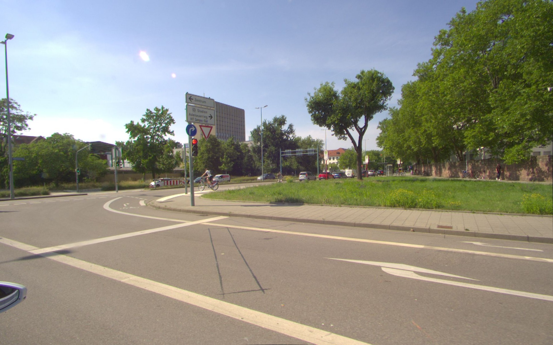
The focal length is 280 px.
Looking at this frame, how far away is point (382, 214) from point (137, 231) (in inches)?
306

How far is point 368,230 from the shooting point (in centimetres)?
800

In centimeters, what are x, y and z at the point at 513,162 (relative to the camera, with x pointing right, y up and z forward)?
(2231, 140, 2667)

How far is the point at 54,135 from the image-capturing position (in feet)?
137

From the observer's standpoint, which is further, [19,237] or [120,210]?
[120,210]

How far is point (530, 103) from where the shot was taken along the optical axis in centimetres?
2112

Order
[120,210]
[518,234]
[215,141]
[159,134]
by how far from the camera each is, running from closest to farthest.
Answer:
[518,234], [120,210], [159,134], [215,141]

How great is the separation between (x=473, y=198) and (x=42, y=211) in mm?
19324

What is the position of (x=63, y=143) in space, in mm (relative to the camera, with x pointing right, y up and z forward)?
(-30826, 4748, 40906)

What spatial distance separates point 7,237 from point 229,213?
646cm

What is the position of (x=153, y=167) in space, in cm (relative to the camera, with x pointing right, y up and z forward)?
(-2500, 195, 5717)

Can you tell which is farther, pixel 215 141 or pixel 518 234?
pixel 215 141

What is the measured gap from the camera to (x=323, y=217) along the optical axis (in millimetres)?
9558

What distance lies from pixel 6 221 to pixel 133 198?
8.56 metres

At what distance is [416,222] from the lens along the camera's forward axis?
27.5 feet

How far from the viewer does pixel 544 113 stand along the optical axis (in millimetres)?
22352

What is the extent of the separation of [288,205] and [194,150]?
5648cm

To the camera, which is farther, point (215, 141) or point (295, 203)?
point (215, 141)

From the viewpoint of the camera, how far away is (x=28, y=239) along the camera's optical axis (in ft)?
23.6

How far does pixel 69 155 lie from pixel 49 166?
8.95 ft

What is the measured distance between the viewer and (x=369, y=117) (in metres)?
27.2

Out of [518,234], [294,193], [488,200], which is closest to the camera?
[518,234]

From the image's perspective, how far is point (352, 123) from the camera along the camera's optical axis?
90.9 feet
